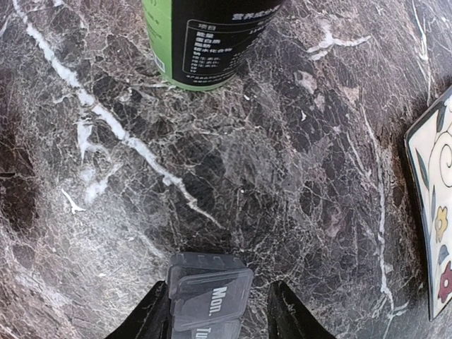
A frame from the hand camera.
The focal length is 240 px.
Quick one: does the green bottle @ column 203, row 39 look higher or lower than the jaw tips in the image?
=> higher
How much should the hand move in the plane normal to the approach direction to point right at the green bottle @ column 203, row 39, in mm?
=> 5 millimeters left; 95 millimeters up
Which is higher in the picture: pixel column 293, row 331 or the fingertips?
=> the fingertips
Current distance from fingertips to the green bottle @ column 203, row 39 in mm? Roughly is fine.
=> about 96 millimeters
